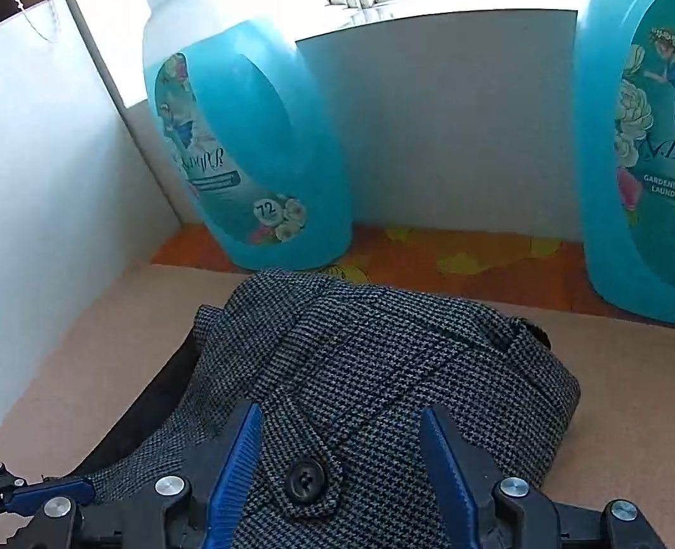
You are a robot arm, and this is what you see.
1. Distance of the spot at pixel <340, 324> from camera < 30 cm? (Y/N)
Y
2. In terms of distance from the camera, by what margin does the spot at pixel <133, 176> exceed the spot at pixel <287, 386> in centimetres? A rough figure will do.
29
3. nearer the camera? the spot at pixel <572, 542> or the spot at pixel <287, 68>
spot at pixel <572, 542>
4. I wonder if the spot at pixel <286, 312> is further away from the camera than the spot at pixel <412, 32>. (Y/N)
N
